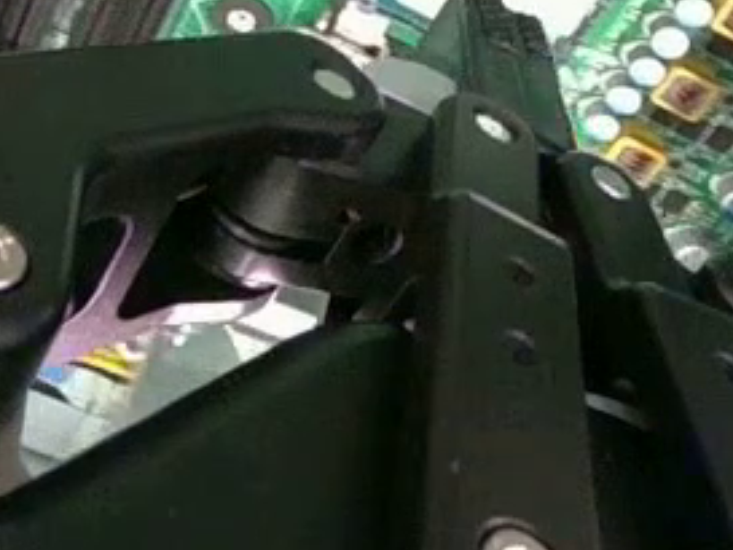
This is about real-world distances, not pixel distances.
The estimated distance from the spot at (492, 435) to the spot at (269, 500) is 1.6 centimeters.
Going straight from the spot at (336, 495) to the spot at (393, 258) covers 4.1 centimeters.
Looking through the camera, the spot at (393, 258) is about 11.0 centimeters away.
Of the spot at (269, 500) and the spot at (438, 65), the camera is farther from the spot at (438, 65).
